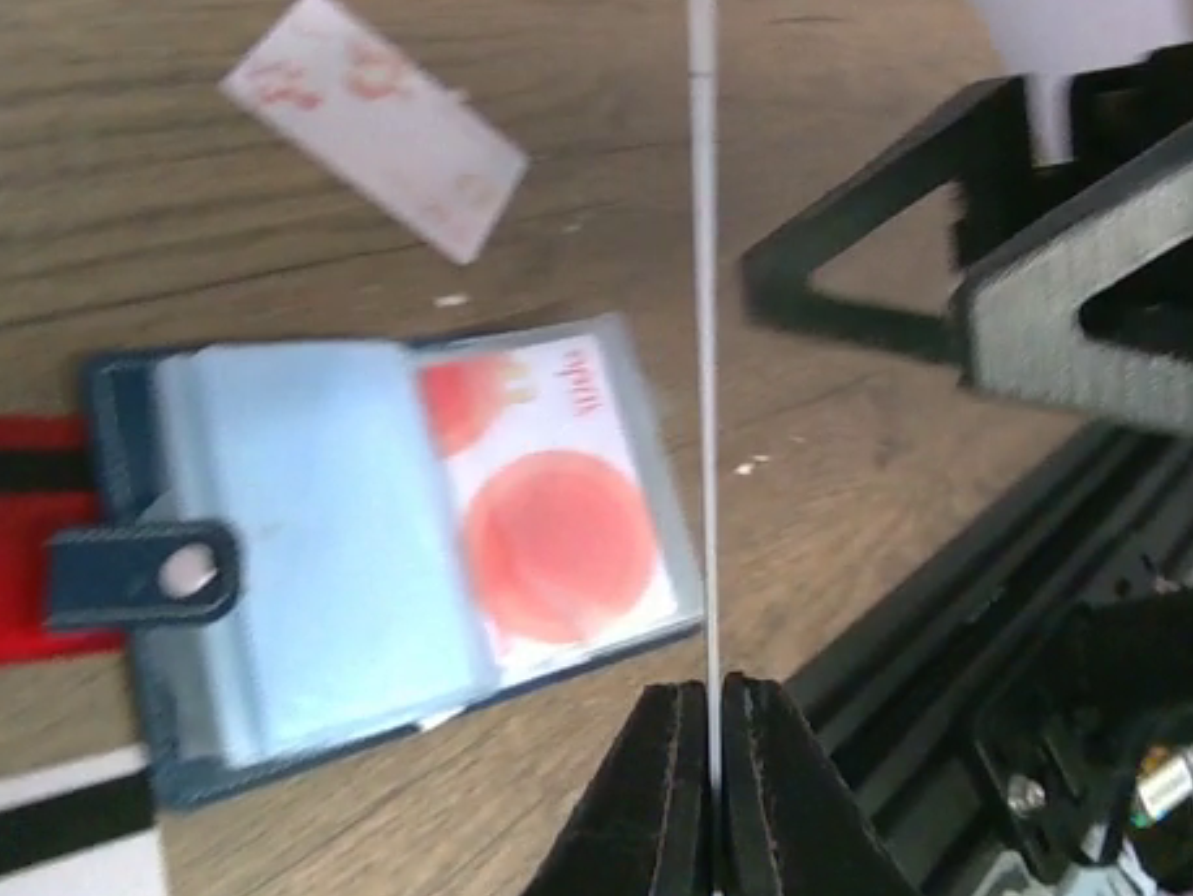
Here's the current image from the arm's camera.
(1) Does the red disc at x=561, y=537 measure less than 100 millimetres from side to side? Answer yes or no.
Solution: yes
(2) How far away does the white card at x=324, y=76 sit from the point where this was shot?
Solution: About 30.9 centimetres from the camera.
